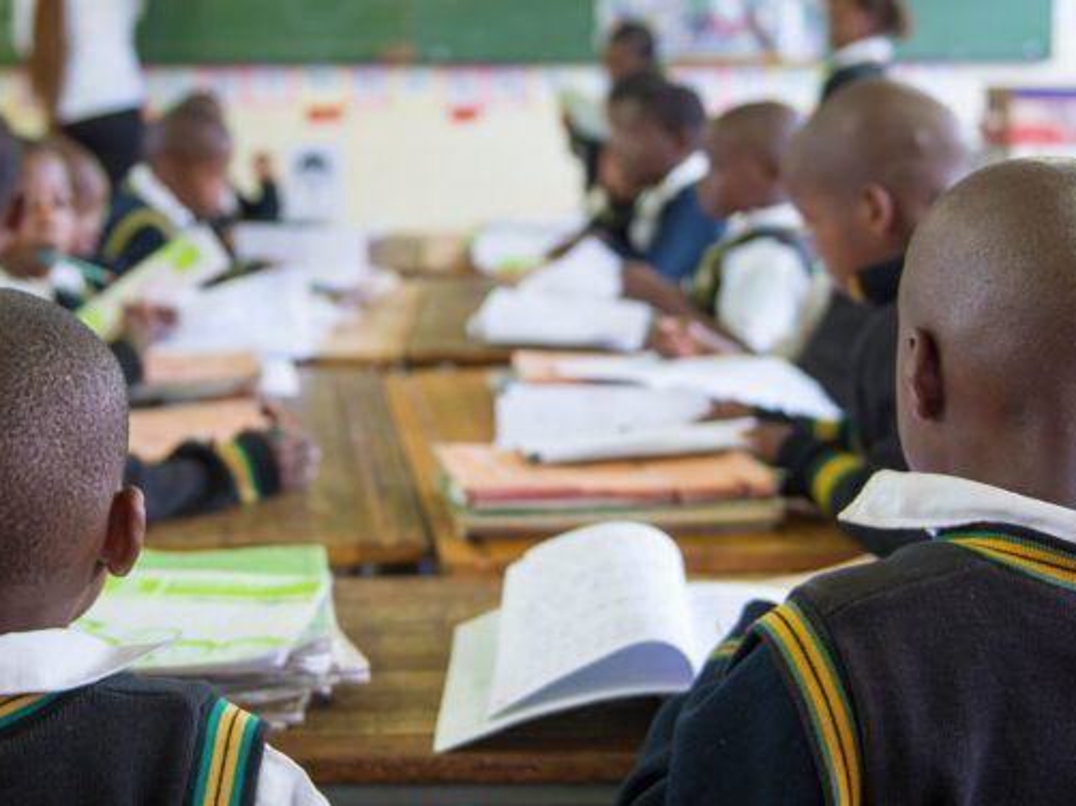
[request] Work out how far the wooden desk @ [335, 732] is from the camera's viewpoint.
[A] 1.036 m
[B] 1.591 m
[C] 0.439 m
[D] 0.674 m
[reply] B
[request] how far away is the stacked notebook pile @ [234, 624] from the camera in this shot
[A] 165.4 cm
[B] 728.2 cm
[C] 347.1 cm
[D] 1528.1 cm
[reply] A
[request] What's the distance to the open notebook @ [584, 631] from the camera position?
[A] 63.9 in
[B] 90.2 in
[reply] A
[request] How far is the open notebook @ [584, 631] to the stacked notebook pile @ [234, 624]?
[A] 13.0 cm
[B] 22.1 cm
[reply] B
